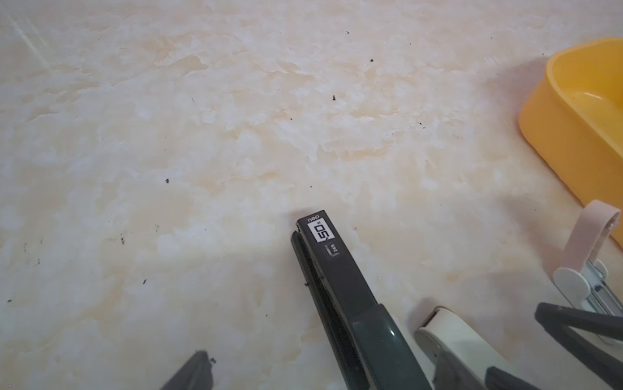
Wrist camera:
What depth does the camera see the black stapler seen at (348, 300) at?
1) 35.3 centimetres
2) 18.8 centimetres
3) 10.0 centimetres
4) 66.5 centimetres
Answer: 2) 18.8 centimetres
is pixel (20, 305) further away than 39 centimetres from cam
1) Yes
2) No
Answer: 2) No
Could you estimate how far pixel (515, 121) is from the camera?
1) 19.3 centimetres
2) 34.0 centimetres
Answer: 2) 34.0 centimetres
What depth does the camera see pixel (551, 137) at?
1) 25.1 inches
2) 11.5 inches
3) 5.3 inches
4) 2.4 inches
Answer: 2) 11.5 inches
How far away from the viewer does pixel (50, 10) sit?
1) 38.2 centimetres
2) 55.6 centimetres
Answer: 1) 38.2 centimetres
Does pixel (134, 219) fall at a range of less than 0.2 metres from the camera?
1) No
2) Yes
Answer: 1) No
